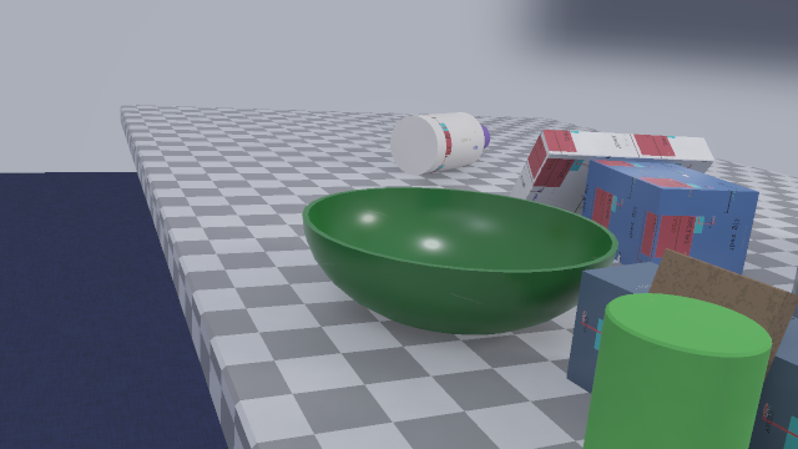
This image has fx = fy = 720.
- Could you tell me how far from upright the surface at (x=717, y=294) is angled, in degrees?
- Around 18°.
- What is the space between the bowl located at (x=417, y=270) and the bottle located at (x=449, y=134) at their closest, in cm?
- Around 27.4 centimetres.
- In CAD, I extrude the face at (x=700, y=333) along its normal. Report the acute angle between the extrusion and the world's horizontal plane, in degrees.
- Around 90°.
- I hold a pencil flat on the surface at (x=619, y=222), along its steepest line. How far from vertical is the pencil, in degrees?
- Around 0°.
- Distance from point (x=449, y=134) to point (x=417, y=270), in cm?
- Around 45.7 centimetres.
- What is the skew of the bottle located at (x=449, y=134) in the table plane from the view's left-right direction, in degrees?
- Around 52°.
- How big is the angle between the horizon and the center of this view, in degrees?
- Around 15°.
